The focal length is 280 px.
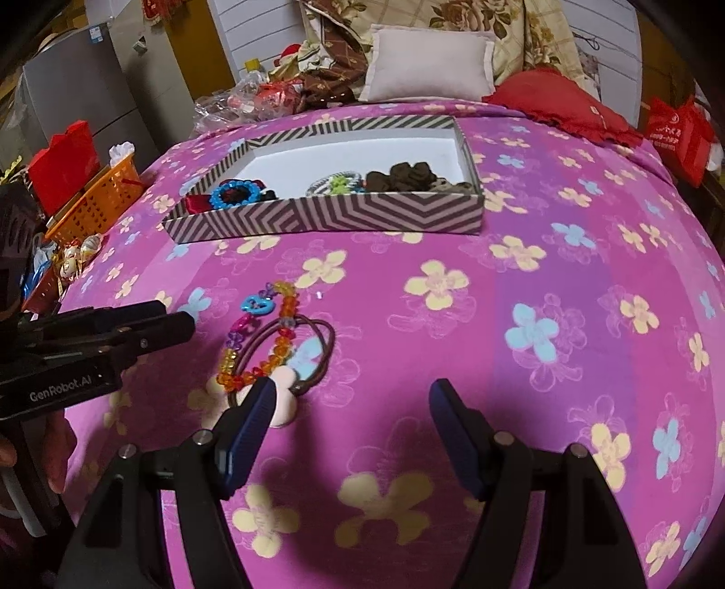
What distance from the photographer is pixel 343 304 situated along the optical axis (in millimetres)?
179

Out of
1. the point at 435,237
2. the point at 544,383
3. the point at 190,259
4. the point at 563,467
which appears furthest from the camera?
the point at 190,259

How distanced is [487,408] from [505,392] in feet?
0.045

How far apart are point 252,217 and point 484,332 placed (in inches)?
8.10

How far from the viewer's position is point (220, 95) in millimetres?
709

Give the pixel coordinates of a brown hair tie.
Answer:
(313, 357)

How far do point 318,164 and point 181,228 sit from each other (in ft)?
0.613

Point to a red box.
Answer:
[63,165]

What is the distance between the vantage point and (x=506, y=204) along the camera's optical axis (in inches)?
8.39

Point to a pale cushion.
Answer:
(431,63)

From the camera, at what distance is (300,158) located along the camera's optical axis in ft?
1.141

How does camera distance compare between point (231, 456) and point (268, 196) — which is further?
point (268, 196)

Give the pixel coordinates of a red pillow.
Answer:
[557, 104]

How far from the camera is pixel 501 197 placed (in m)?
0.220

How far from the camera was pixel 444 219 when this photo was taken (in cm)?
18.9

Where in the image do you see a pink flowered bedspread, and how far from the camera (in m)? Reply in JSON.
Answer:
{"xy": [543, 281], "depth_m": 0.157}

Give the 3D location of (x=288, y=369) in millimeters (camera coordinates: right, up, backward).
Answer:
(-35, -33, -152)

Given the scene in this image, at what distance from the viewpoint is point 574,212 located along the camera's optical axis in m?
0.193

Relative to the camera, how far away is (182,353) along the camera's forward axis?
181 mm

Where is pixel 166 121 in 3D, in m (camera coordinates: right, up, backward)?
(-1.167, 1.204, -1.164)

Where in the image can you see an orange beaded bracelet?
(281, 335)

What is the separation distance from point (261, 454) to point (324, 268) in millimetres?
134
